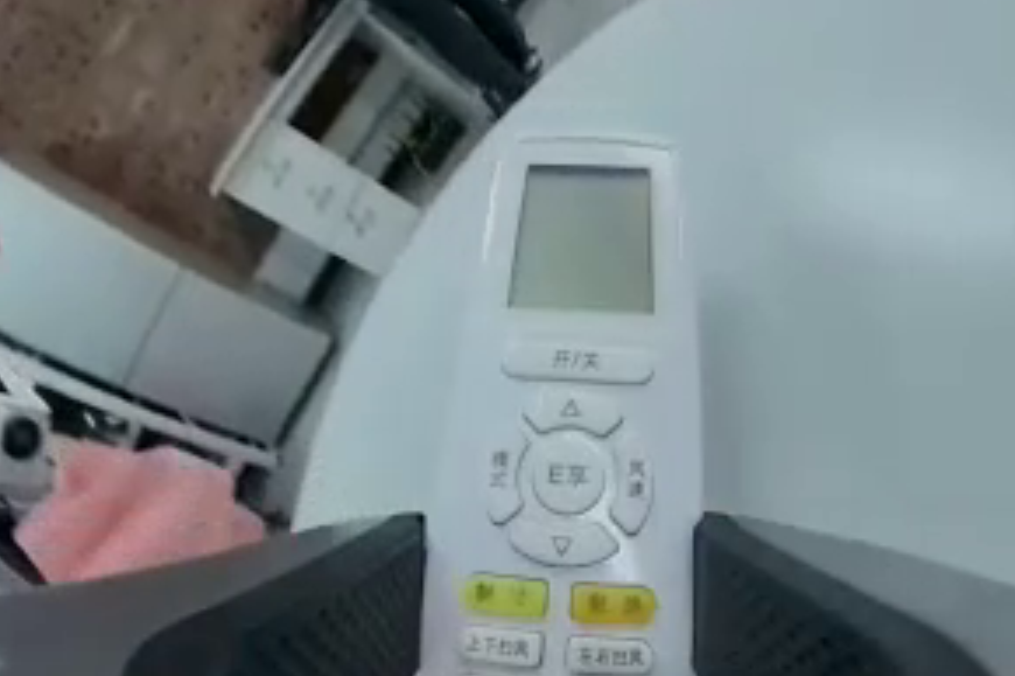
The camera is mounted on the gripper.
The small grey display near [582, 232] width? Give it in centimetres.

2.8 centimetres.

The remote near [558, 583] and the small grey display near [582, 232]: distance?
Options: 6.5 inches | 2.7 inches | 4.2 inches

2.7 inches

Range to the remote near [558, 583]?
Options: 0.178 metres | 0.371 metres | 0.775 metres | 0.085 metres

0.085 metres

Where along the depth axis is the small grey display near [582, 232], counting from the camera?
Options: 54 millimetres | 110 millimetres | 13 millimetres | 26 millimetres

110 millimetres

